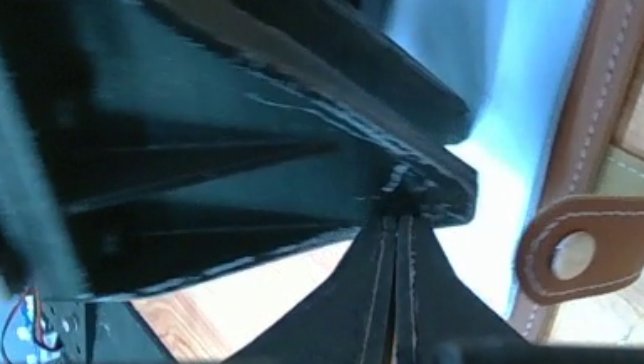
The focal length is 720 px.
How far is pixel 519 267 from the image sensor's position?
124 millimetres

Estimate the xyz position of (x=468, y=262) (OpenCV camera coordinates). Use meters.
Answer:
(0.040, 0.021, 0.191)

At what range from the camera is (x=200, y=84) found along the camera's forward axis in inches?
5.20

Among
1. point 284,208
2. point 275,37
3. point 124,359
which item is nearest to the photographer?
point 275,37

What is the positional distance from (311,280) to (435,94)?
4.49 inches

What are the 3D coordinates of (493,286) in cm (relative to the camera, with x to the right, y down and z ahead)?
(4.5, 2.7, 18.6)

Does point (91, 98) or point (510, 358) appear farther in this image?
point (91, 98)

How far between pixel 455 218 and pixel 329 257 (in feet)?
0.326

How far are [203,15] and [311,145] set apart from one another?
0.113ft

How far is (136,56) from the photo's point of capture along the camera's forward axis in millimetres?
127

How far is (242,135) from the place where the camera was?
5.47 inches

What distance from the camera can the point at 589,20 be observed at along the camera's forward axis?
0.139m

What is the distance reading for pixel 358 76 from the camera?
0.159 metres

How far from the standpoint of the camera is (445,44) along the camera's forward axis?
0.174 m

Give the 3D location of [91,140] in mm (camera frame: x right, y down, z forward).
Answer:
(-41, -8, 135)

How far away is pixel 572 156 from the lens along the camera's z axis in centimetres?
15.5

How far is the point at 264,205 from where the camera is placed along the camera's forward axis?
15.0 centimetres

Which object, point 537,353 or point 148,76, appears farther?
point 148,76

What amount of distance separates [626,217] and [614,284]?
0.66 inches

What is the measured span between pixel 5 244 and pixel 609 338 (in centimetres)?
12.8

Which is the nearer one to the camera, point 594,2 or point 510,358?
point 510,358

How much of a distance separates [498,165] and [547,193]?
0.015 metres

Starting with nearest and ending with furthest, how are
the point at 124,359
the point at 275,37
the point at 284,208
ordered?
the point at 275,37 < the point at 284,208 < the point at 124,359
